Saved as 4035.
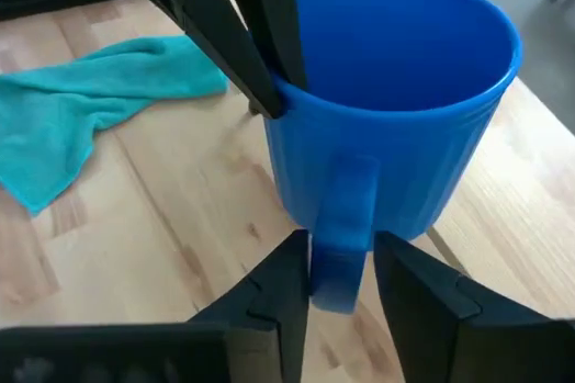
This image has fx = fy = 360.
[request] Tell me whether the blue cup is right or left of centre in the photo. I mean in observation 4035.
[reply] Right
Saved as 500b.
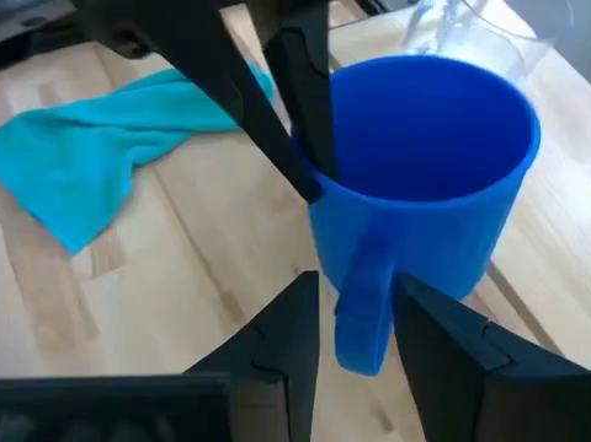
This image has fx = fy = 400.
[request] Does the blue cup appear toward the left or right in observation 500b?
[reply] Right
